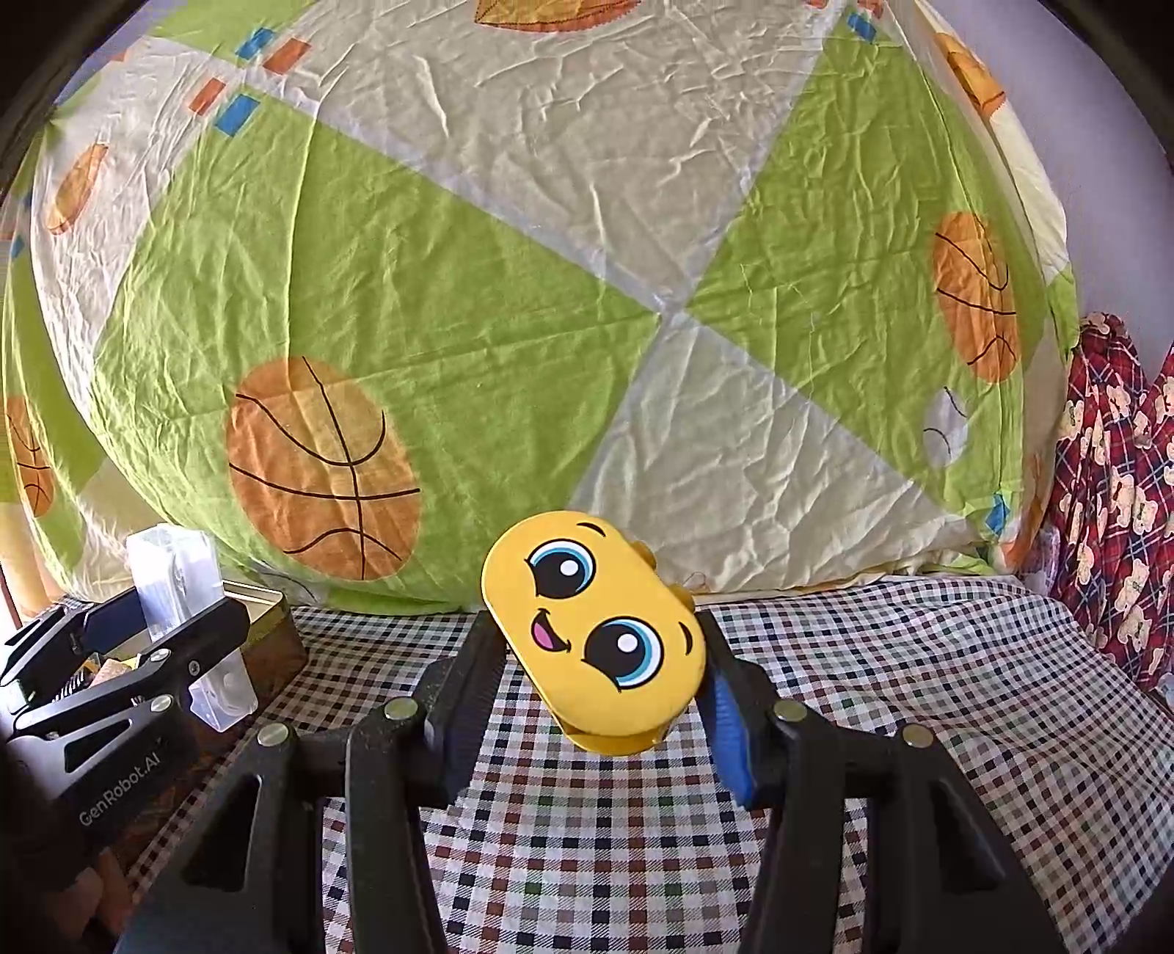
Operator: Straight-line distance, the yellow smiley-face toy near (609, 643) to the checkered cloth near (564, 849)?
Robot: Around 0.127m
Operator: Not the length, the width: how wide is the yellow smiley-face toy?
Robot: Around 0.036m
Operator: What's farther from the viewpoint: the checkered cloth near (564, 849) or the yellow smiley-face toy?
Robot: The checkered cloth
